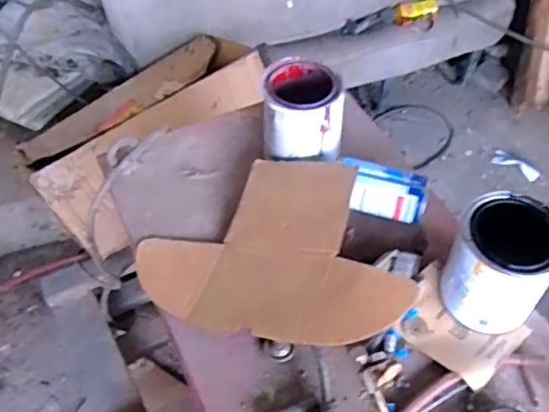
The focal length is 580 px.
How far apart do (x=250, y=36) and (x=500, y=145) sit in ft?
3.347

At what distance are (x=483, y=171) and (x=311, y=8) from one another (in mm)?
845

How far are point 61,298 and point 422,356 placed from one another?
1077 millimetres

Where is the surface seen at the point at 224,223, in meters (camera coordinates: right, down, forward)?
(-0.067, 0.024, 0.788)

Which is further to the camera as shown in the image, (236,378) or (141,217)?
(141,217)

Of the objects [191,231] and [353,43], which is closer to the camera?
[191,231]

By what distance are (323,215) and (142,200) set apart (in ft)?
0.876

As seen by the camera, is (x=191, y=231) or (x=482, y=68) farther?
(x=482, y=68)

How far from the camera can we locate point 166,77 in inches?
63.26

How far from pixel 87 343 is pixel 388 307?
0.986 m

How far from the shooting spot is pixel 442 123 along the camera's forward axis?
7.166 ft

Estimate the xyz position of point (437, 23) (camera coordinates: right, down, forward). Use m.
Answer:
(0.538, -0.600, 1.889)

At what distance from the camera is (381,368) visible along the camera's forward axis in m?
0.633

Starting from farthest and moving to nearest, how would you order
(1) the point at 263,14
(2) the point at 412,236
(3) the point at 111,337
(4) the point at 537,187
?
(4) the point at 537,187 > (1) the point at 263,14 > (3) the point at 111,337 > (2) the point at 412,236

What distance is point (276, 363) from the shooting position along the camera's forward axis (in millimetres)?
647

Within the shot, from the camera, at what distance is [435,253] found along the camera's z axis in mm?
734

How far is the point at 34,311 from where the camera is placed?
1.755 meters

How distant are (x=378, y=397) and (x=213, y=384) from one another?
181 mm

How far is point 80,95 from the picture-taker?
205.3cm

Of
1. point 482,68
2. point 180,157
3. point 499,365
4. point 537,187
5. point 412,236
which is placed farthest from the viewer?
point 482,68

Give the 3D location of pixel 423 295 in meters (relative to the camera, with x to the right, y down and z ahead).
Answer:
(0.183, 0.109, 0.696)

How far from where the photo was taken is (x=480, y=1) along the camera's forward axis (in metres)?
1.935

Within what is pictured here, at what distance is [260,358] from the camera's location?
650 mm
